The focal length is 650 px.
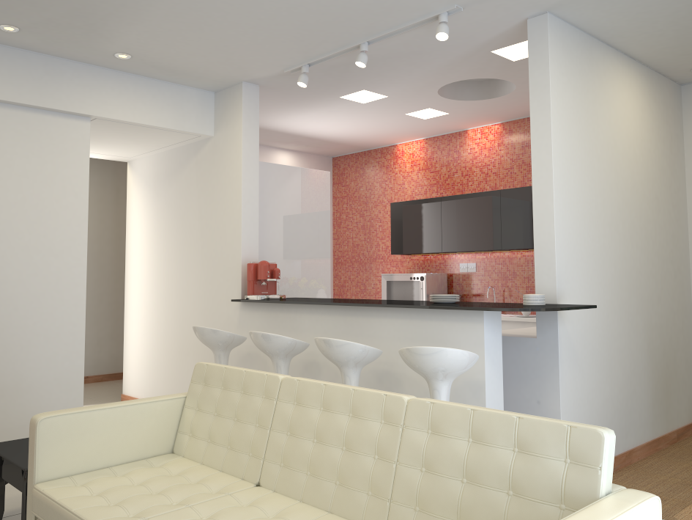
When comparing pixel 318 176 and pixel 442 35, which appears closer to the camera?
pixel 442 35

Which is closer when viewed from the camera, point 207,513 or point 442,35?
point 207,513

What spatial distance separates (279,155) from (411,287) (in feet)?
8.77

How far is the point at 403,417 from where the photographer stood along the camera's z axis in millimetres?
2530

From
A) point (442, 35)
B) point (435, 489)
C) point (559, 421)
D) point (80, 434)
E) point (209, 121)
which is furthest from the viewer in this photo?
point (209, 121)

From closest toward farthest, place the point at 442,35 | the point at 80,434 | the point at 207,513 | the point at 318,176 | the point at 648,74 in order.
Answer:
1. the point at 207,513
2. the point at 80,434
3. the point at 442,35
4. the point at 648,74
5. the point at 318,176

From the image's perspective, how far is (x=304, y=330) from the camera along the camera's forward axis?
5.17 m

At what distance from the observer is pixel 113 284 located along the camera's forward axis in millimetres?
9115

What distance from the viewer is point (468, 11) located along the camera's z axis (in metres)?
4.35

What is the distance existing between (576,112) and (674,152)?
1.87 metres

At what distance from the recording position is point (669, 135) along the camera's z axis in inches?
229

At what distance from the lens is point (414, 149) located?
8425mm

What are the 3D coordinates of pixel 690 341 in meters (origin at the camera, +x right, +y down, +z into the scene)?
(3.13, 0.73, 5.95)

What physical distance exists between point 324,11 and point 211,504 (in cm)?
315

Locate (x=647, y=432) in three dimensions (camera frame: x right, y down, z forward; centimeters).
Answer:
(238, 135, 521)

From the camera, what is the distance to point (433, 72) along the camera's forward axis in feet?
18.6

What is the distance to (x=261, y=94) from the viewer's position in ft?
20.6

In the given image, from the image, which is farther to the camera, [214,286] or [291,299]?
[214,286]

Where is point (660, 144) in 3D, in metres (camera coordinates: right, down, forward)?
(2.74, -1.01, 5.65)

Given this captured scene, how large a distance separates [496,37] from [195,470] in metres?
3.67

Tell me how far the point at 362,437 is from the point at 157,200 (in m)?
5.01

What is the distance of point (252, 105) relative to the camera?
19.5 ft

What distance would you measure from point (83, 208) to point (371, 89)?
112 inches
